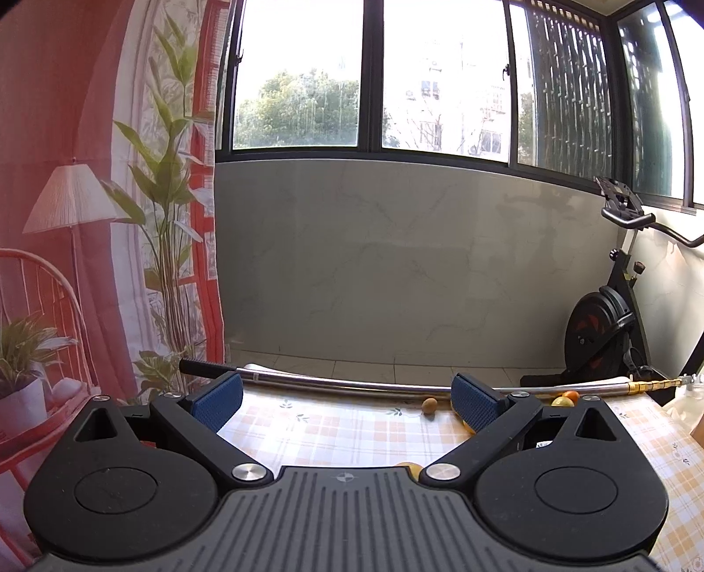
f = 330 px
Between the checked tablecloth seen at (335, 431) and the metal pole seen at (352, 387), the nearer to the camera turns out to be the checked tablecloth.
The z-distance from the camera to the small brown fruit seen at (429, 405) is 0.53 m.
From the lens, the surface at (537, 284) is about 1.45 m away.
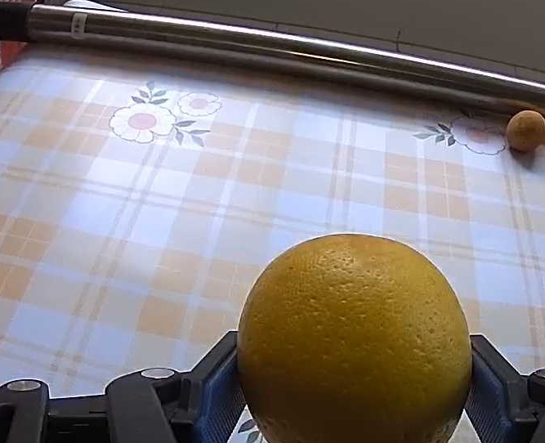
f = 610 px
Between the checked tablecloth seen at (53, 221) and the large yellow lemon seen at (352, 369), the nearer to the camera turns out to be the large yellow lemon.
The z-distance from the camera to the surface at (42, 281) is 0.27 m.
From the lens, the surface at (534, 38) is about 1.35 m away.
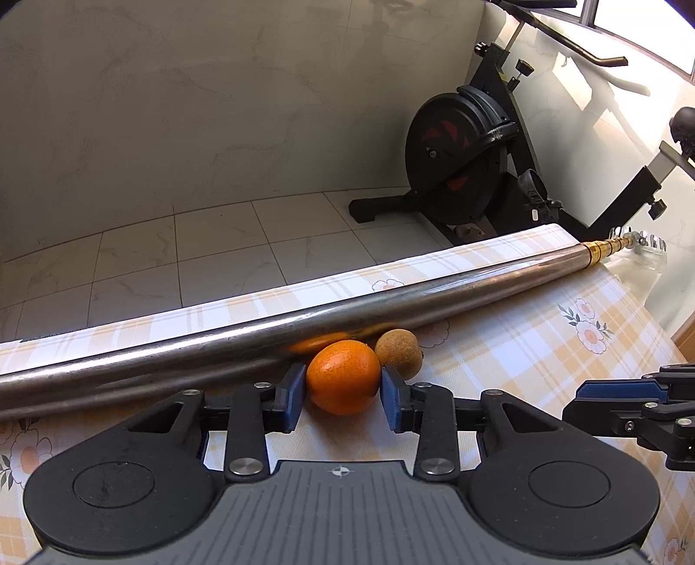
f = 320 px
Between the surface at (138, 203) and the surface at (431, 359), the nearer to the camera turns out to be the surface at (431, 359).
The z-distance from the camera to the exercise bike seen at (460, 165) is 0.92 m.
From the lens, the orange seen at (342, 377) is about 0.14 m away.
